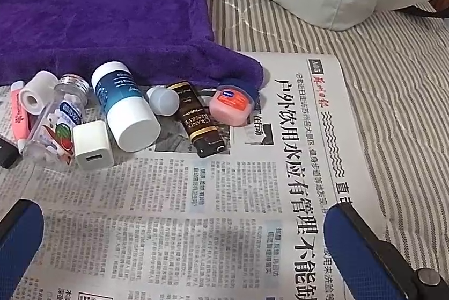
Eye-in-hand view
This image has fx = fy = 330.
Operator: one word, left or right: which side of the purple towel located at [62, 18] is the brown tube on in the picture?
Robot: Right.
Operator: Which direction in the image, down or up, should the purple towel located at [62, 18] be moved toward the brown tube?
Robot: Down.
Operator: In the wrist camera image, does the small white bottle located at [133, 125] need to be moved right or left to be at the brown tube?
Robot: Right.
